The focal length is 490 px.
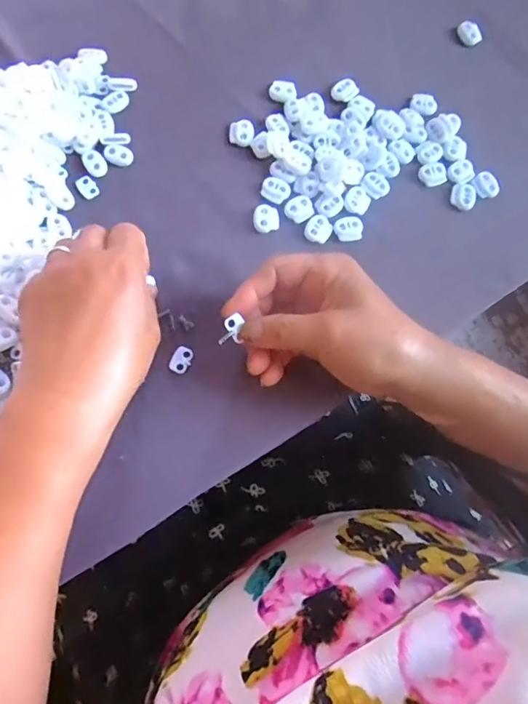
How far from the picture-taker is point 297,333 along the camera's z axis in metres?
0.292

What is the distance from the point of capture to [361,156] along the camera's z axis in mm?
393

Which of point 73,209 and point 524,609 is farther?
point 73,209

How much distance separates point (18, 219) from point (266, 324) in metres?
0.202

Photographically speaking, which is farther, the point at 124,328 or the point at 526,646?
the point at 124,328

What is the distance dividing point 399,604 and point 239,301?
196 millimetres

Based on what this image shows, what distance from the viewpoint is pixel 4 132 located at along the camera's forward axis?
36.3 centimetres

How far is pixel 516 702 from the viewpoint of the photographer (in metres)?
0.166

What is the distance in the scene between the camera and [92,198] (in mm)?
376

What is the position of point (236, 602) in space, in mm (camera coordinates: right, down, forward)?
(-17, 156, 306)

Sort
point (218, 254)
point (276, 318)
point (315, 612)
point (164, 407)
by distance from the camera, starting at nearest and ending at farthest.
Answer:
1. point (315, 612)
2. point (276, 318)
3. point (164, 407)
4. point (218, 254)

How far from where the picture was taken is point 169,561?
404 mm

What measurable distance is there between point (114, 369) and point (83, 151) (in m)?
0.203

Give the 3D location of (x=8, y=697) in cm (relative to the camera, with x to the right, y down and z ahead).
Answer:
(-11.5, 15.5, 22.0)

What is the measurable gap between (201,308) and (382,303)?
13.3 cm

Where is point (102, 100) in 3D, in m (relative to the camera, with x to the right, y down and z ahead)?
(-0.129, -0.202, 0.394)

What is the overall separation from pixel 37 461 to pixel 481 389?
0.248m

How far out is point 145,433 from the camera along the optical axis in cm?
33.4

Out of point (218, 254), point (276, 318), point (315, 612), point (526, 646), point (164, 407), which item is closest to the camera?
point (526, 646)

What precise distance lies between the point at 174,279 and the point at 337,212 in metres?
0.136

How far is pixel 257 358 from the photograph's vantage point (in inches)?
12.41

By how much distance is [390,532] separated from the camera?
1.054ft

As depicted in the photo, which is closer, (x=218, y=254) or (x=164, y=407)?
(x=164, y=407)
